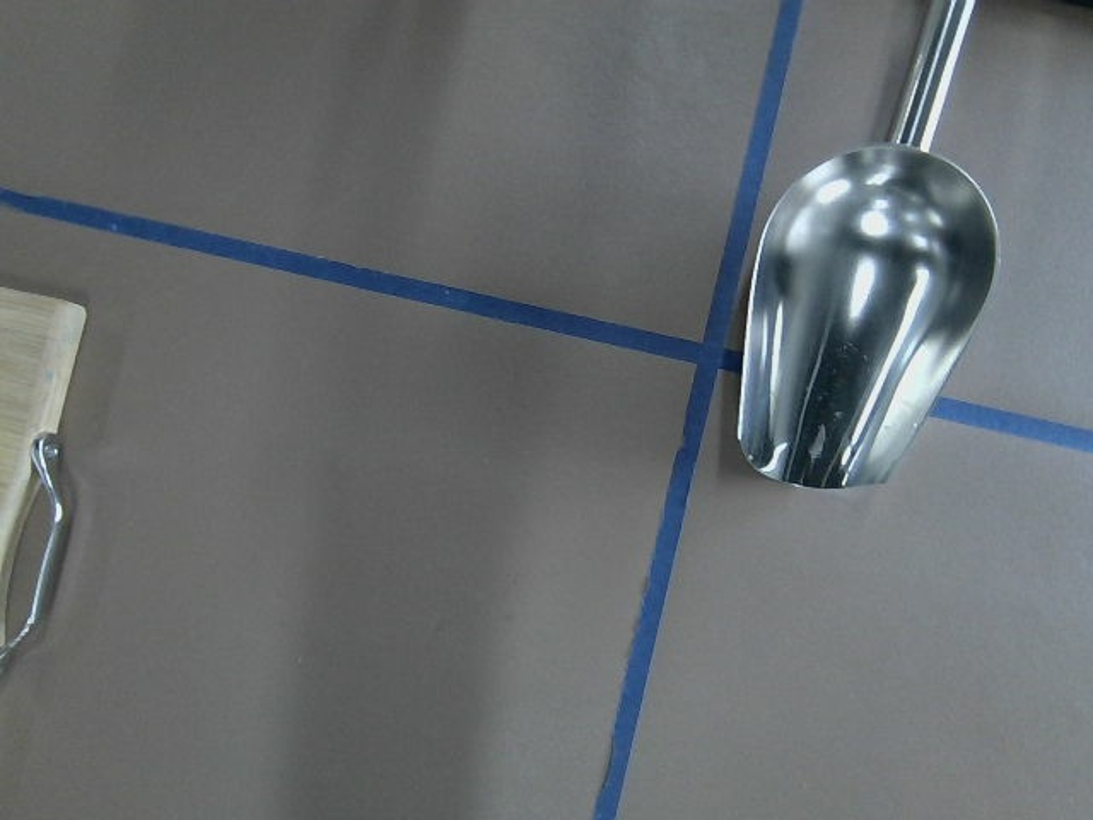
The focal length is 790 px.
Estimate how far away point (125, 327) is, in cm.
37.4
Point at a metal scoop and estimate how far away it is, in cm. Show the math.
Position in the image: (878, 248)
Edge pixels: (781, 200), (988, 289)
Size in the image = √((988 − 781)² + (289 − 200)²) = 225 px
Physical size ≈ 9.4 cm
Distance = focal length × physical size ÷ size in the image = 790 × 9.4 ÷ 225 = 33.0 cm
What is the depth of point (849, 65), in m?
0.373
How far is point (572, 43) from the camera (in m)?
0.377
